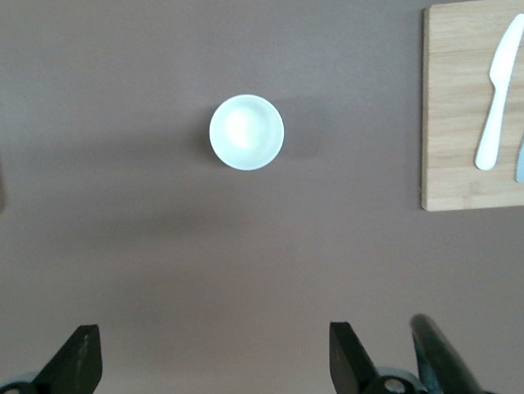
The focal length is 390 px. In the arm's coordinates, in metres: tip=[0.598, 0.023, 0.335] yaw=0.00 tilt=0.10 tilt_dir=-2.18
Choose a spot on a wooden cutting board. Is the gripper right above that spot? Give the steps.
Wooden cutting board: pixel (464, 32)
Where the gripper would land: (244, 181)
Offset right in the picture ≈ 0.249 m
Offset up in the picture ≈ 0.171 m
Picture right, in the arm's axes = (cos(yaw), sin(yaw)) = (cos(0.00), sin(0.00)) = (1.000, 0.000)
Picture up, in the arm's axes = (-sin(yaw), cos(yaw)) = (0.000, 1.000)
Move = offset right × picture right + offset up × picture up = 0.249 × (1.000, 0.000) + 0.171 × (0.000, 1.000) = (0.249, 0.171) m
Target = tip + move = (0.598, 0.023) + (0.249, 0.171) = (0.847, 0.194) m
Distance to move = √(0.249² + 0.171²) = 0.302 m
Lined up (within 0.02 m)? 0.302 ≥ 0.02, so no
